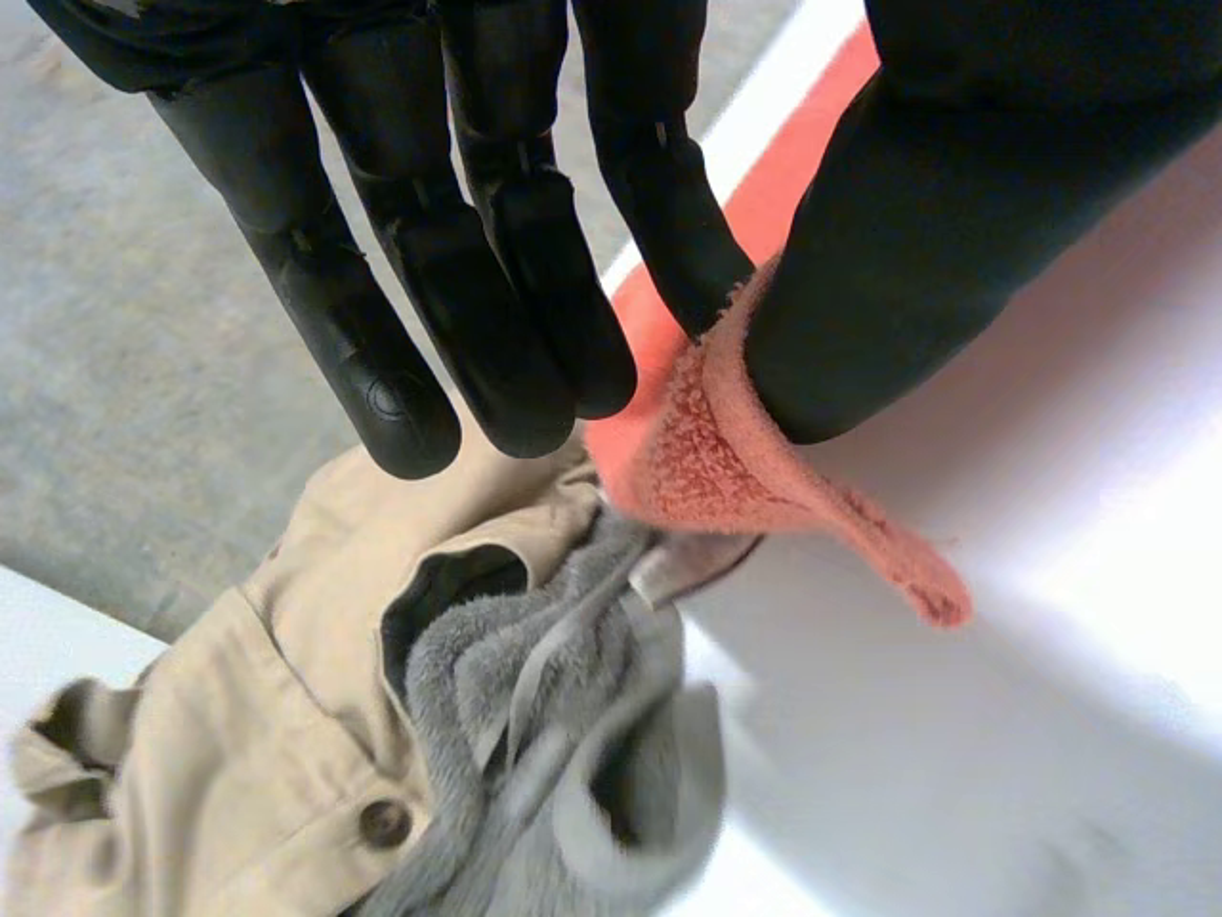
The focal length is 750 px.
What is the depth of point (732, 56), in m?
0.702
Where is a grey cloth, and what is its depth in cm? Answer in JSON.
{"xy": [575, 753], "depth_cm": 22.7}
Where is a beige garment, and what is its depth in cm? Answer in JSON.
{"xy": [252, 782], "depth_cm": 28.6}
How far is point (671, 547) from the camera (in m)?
0.311
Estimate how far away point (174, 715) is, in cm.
30.2
